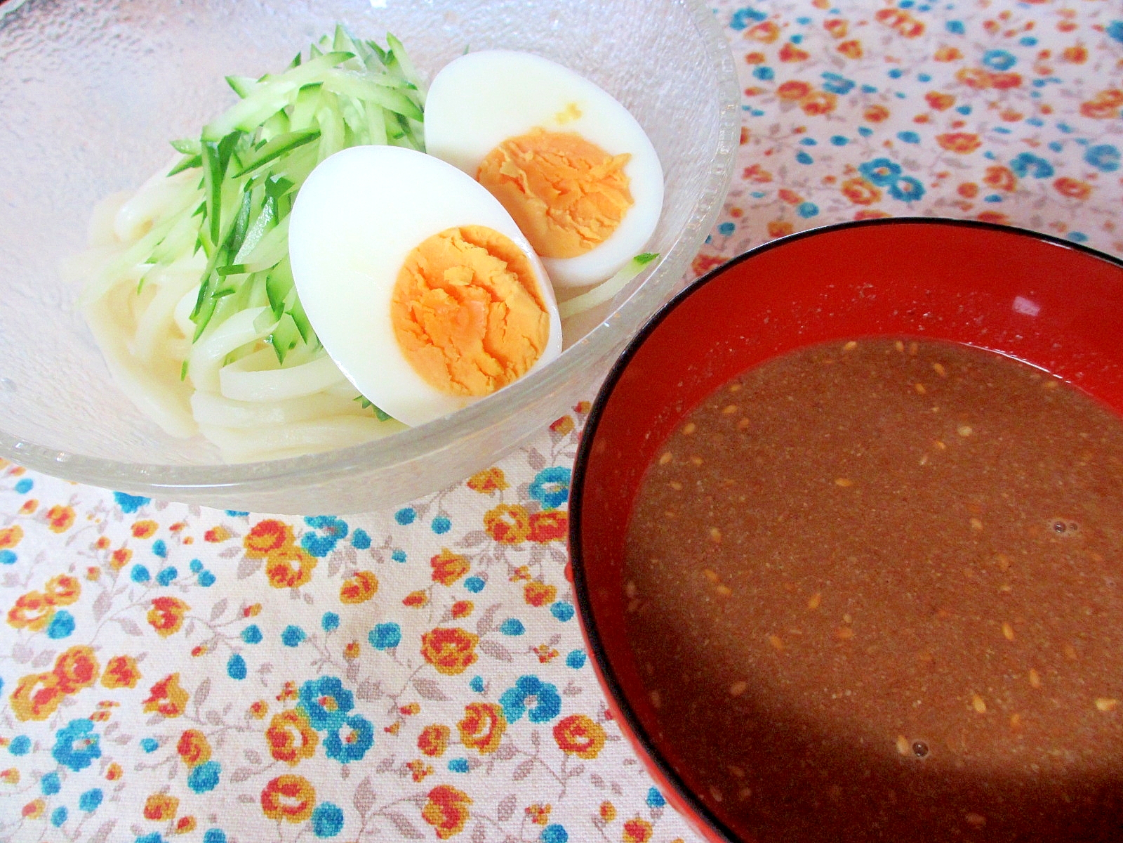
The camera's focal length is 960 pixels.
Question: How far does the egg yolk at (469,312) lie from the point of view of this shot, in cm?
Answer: approximately 16.4 cm

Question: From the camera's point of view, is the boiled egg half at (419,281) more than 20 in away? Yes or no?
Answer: no

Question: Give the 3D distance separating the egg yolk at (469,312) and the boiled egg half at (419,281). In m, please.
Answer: approximately 0.011 m

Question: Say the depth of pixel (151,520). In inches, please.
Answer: approximately 6.7 in

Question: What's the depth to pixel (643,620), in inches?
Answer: approximately 5.7 in

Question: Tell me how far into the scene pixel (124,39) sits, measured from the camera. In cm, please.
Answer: approximately 19.8 cm

